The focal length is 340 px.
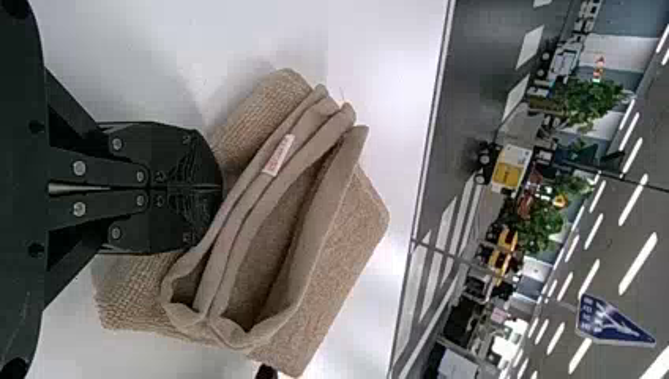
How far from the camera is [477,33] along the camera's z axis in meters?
3.423

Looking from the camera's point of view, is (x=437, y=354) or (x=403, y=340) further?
(x=437, y=354)

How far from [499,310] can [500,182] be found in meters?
6.397

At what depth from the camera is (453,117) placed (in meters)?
3.672

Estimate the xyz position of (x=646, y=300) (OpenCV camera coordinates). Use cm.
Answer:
(432.8, 156.8, 470.8)

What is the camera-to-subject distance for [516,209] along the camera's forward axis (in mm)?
10504

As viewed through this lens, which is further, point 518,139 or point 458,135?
point 518,139

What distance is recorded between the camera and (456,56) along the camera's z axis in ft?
10.191

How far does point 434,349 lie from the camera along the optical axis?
8.274 meters

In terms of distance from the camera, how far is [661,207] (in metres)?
5.358

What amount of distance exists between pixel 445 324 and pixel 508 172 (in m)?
5.276

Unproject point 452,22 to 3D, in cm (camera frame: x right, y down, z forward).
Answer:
(95.9, -135.0, 277.6)

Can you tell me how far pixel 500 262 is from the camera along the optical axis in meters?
8.086

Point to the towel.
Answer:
(347, 243)

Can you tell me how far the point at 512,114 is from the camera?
681.6 centimetres

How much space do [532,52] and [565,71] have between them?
1909 mm

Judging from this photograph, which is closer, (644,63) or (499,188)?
(499,188)

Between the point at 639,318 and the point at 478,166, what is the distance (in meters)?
2.990
